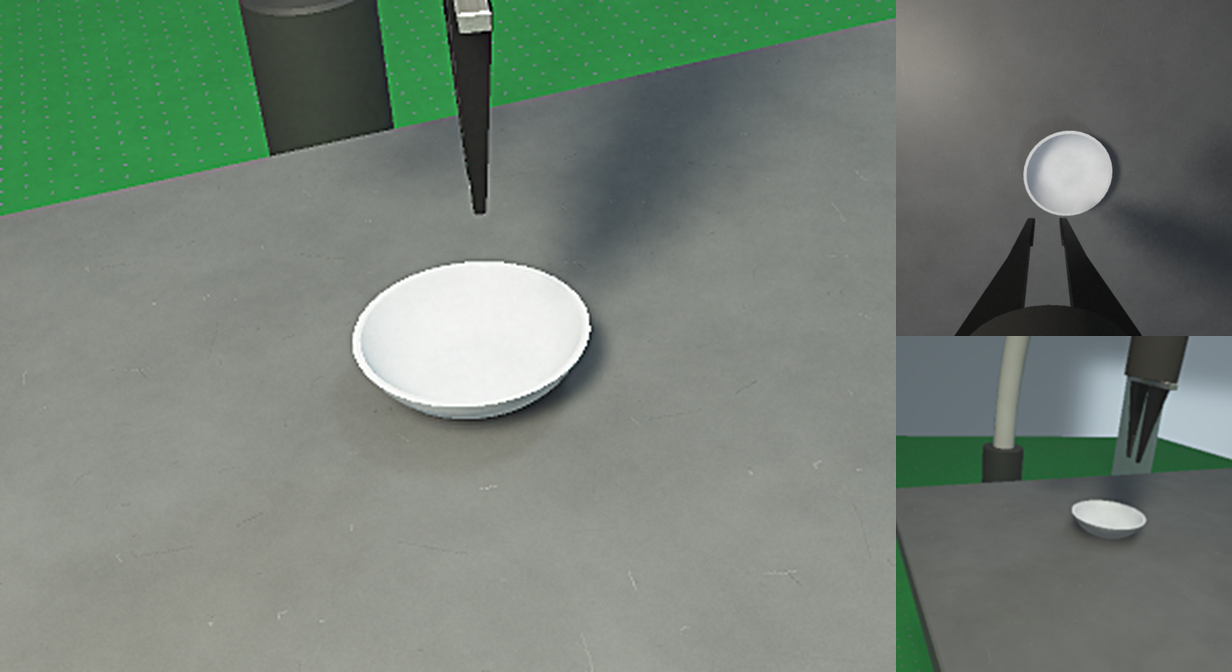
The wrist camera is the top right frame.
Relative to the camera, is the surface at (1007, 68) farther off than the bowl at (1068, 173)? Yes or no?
no

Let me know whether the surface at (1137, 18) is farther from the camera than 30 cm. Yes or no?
no

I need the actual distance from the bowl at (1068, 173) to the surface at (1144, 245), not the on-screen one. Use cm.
15.3 cm

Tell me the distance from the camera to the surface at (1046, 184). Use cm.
25.1 cm

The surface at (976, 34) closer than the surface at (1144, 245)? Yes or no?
yes

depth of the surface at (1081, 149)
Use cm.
24.4 cm

